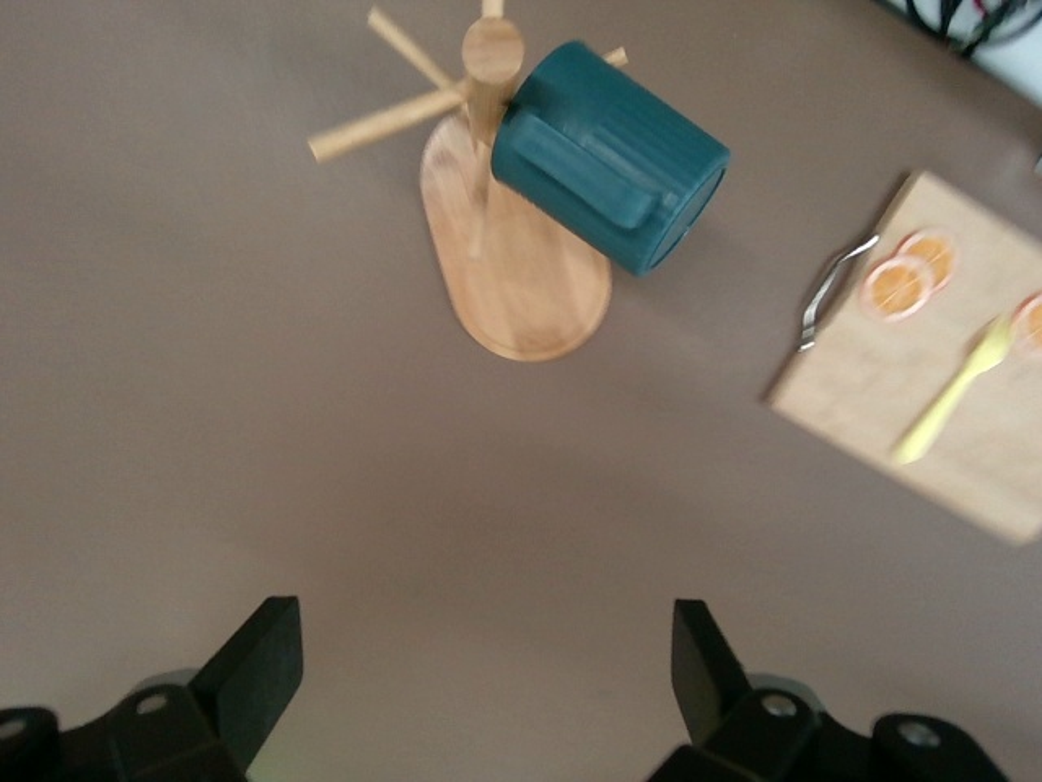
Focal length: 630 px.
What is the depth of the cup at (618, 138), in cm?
27.5
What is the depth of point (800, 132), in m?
0.54
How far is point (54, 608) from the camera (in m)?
0.60
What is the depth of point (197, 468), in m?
0.57
